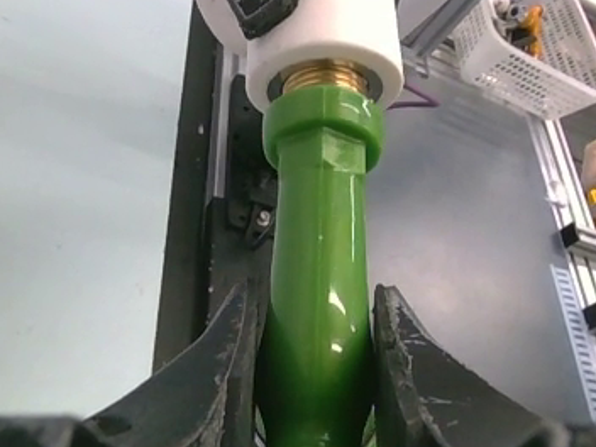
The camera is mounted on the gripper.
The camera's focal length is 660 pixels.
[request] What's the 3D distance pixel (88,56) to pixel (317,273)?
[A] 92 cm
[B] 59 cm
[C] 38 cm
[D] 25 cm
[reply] [B]
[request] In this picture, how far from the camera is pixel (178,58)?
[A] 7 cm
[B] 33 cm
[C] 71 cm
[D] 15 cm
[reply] [C]
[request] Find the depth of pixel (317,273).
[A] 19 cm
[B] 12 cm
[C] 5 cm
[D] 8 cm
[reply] [B]
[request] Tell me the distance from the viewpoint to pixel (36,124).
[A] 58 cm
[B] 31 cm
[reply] [A]
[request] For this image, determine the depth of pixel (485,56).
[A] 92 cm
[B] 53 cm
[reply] [A]
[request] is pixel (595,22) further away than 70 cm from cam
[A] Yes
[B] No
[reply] [A]
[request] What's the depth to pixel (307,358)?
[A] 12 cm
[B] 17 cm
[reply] [A]
